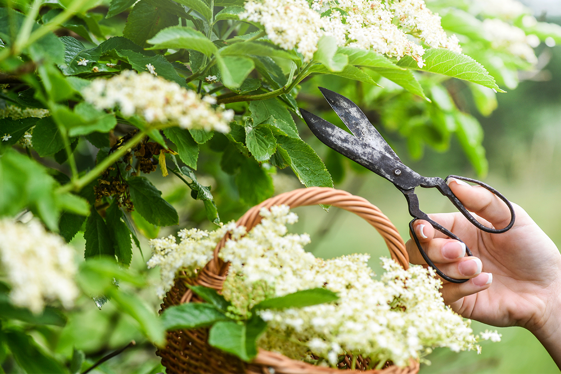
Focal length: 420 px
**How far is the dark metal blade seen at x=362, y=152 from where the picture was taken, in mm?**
~337 millimeters

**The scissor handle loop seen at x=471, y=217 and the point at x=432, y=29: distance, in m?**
~0.153 meters

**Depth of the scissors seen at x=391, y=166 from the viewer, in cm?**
~34.1 centimeters

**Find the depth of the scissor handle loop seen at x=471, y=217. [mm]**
~348 millimeters

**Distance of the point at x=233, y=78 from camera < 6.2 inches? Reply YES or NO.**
NO

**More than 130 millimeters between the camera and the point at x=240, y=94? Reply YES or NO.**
YES

